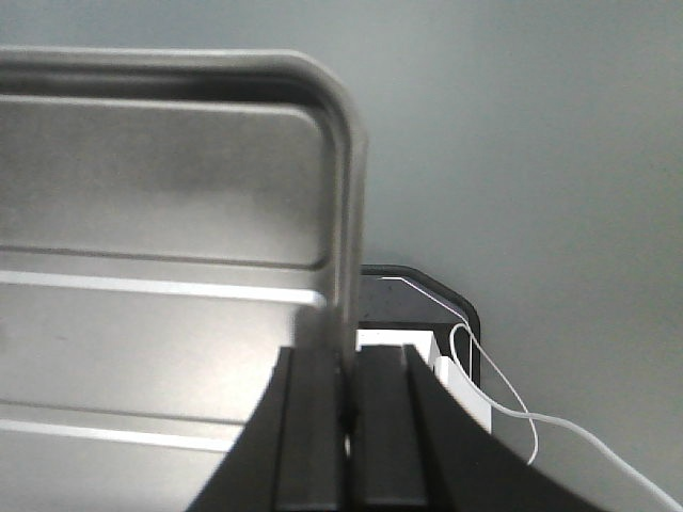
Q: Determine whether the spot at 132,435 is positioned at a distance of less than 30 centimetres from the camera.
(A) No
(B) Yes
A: B
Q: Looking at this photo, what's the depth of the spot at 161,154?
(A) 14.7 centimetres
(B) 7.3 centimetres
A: A
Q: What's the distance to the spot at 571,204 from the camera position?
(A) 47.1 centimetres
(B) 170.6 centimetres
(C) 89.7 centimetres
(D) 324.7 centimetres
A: C
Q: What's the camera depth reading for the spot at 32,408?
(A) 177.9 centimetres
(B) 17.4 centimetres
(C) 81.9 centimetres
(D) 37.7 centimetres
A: B
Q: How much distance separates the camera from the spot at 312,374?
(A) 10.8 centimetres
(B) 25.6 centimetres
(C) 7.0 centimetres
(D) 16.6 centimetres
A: A
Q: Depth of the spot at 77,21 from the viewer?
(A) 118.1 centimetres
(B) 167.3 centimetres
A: B
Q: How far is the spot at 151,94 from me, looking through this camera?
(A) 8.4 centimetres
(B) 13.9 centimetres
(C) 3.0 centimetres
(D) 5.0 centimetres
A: B
